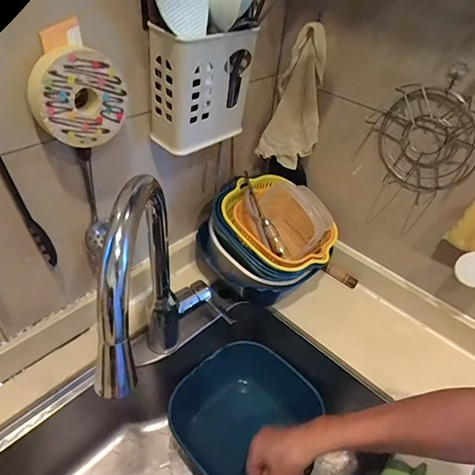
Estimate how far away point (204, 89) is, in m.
0.494
